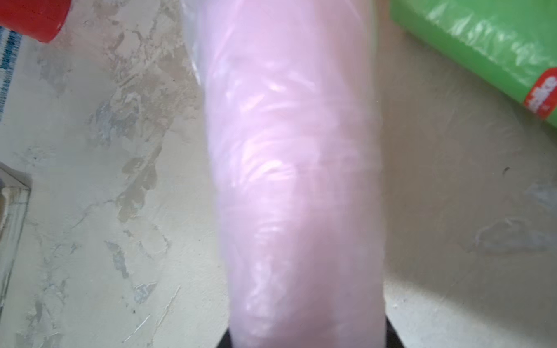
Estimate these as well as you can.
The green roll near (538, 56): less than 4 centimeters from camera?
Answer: no
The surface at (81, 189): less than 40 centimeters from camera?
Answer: yes
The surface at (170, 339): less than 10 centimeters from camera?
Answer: no
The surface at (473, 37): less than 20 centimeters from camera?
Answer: yes
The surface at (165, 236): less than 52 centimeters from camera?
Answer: yes
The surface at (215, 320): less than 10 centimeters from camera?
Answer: no
